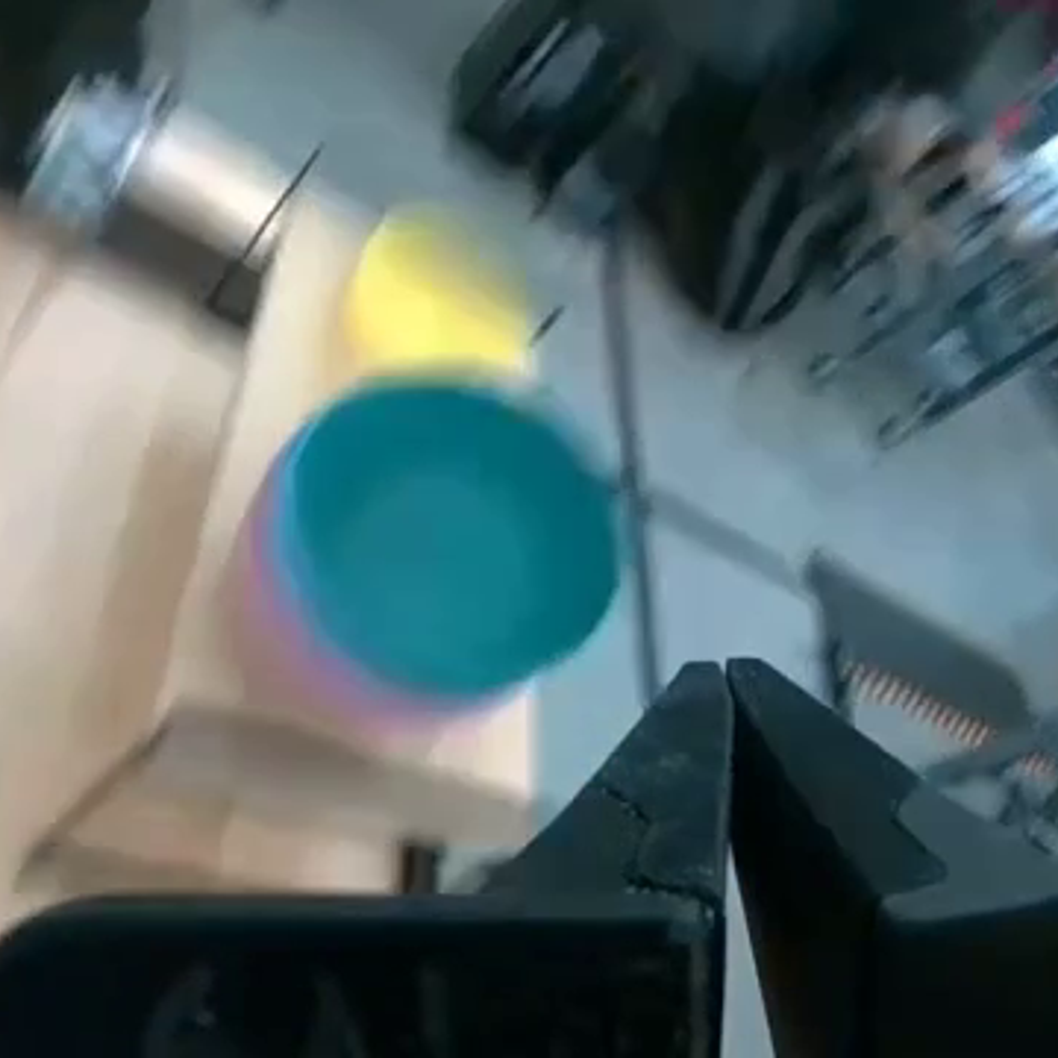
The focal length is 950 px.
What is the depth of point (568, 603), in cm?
42.2
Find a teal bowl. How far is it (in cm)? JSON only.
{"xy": [448, 542], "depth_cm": 43.6}
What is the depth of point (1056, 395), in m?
6.02
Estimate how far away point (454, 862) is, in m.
0.59
